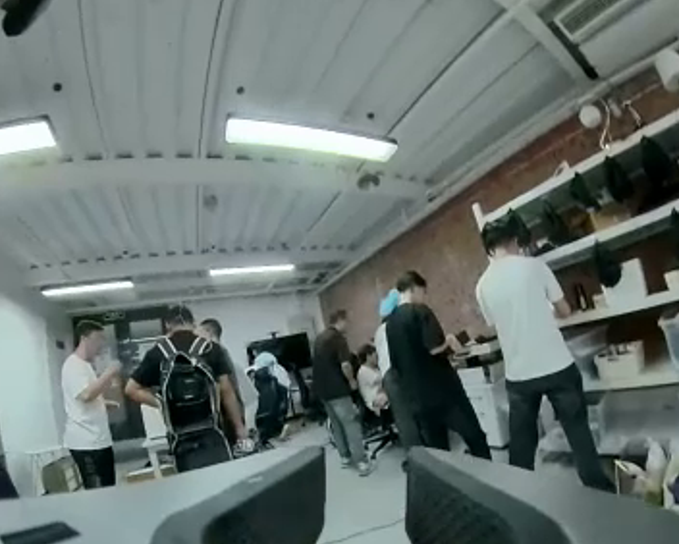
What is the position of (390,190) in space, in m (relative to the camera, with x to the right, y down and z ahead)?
(0.552, -0.911, 3.161)

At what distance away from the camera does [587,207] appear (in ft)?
4.557

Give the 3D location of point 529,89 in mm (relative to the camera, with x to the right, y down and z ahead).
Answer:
(1600, -1635, 2062)

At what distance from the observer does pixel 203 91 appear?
175.1 centimetres

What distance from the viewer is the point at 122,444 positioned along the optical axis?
13.510ft

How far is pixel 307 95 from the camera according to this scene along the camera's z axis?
1984 millimetres

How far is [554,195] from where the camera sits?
1635 millimetres

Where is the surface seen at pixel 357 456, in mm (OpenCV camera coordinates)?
(156, 1767, 2472)

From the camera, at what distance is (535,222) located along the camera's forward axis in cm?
202.5

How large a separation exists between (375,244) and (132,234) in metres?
3.263

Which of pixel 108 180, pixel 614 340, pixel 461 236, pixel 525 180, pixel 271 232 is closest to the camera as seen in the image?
pixel 614 340

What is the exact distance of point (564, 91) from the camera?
79.25 inches

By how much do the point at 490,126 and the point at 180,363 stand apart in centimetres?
325.4

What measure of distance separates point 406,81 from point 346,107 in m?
0.489

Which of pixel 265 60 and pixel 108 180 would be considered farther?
pixel 108 180

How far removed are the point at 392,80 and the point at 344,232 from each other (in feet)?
9.079

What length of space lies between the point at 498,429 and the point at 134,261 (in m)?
4.807

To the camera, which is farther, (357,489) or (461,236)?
(461,236)

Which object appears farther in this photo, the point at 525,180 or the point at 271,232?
the point at 271,232

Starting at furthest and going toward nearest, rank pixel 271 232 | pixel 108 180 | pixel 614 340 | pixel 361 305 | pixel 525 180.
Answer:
1. pixel 361 305
2. pixel 271 232
3. pixel 525 180
4. pixel 108 180
5. pixel 614 340

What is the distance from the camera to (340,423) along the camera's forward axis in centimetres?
259.5

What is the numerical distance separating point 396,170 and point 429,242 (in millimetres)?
958

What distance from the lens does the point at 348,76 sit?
6.150ft
